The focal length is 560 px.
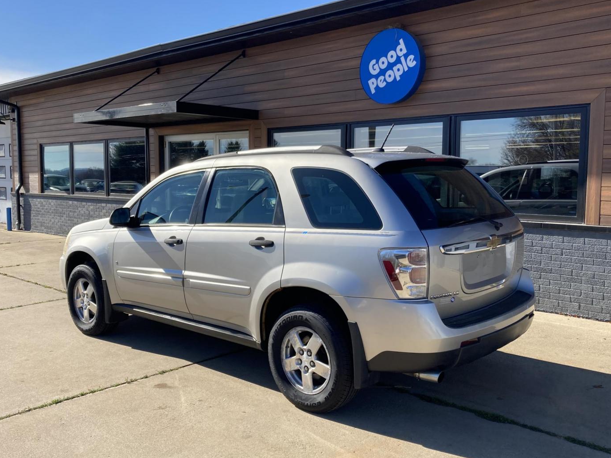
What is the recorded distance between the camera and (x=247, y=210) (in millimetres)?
4392

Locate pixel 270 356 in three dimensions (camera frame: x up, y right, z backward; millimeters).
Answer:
(-926, -258, -4088)

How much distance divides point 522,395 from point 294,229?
2155mm

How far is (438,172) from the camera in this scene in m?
4.10

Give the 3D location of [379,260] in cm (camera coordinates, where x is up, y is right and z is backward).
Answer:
(-19, 46, -346)

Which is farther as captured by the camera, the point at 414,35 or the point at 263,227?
the point at 414,35

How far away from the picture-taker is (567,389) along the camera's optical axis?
437cm

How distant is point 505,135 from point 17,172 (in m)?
14.2

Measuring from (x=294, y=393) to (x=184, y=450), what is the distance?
2.92 feet

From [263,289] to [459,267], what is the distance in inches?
54.4

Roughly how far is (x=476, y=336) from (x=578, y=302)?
362 cm

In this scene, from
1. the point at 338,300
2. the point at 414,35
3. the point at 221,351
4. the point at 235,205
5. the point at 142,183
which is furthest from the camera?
the point at 142,183

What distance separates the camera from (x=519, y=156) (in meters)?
6.83

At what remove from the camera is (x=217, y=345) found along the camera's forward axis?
5.50 m

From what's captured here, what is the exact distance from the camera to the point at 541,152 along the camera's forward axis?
667 centimetres

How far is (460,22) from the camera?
7.17 meters

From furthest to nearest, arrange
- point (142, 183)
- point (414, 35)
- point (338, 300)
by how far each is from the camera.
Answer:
point (142, 183) > point (414, 35) > point (338, 300)

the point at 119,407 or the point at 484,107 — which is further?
the point at 484,107

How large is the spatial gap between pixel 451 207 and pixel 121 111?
7546 millimetres

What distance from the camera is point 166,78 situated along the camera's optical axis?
37.4 feet

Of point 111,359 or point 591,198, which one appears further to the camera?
point 591,198

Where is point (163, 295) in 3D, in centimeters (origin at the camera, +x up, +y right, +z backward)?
(-58, -123, -490)

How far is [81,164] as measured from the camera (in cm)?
1402
